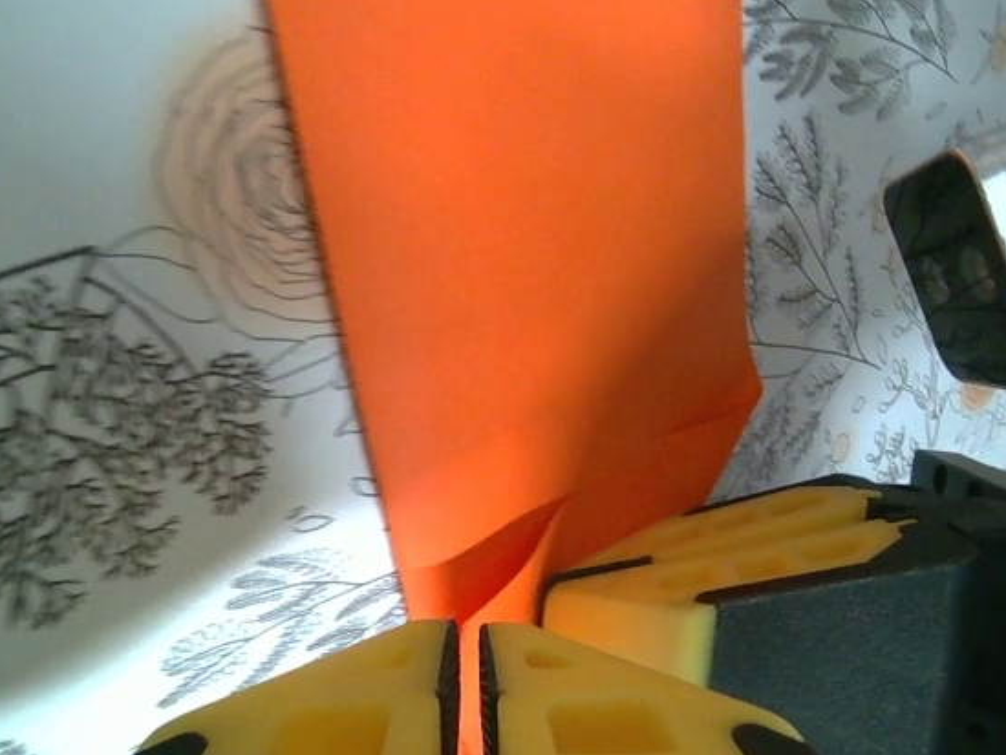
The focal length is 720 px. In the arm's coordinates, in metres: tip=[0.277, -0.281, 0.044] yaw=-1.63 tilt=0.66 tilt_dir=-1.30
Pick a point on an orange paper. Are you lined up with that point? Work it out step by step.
Orange paper: at (520, 117)
Where the gripper would land, going straight down: (362, 568)
Gap right in the image ≈ 0.030 m
Gap up in the image ≈ 0.071 m
Image right, in the arm's axes = (cos(yaw), sin(yaw)) = (cos(-1.63), sin(-1.63)) = (-0.059, -0.998)
Image up, in the arm's axes = (-sin(yaw), cos(yaw)) = (0.998, -0.059)
Move = gap right * image right + gap up * image up = 0.030 * (-0.059, -0.998) + 0.071 * (0.998, -0.059) = (0.069, -0.034) m
Goal = tip + move = (0.277, -0.281) + (0.069, -0.034) = (0.346, -0.315) m
Distance to move = sqrt(0.069^2 + (-0.034)^2) = 0.077 m
Lined up (within 0.02 m)? 0.077 >= 0.02, so no
